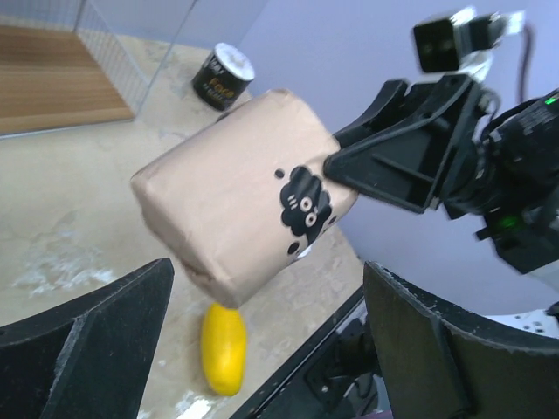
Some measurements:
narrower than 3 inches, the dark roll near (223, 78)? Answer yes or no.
no
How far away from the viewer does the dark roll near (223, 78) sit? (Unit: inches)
approximately 27.5 inches
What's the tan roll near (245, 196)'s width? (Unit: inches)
approximately 4.8 inches
